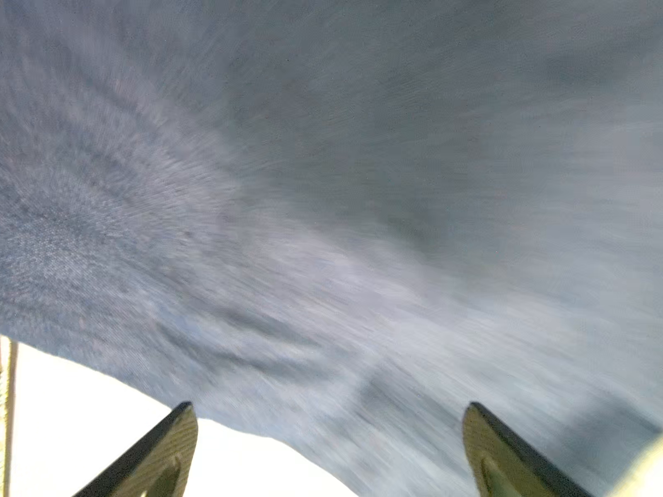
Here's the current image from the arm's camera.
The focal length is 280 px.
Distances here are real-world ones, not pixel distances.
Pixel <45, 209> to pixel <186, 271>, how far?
Straight-line distance, pixel <45, 209> to pixel <186, 271>: 54 millimetres.

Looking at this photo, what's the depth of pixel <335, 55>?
Measured from the camera, pixel <335, 55> is 97 millimetres away.

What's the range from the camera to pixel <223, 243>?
The estimated depth of pixel <223, 243> from the camera is 115 millimetres.

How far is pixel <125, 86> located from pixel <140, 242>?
The actual distance between pixel <125, 86> and pixel <140, 242> is close to 53 millimetres.

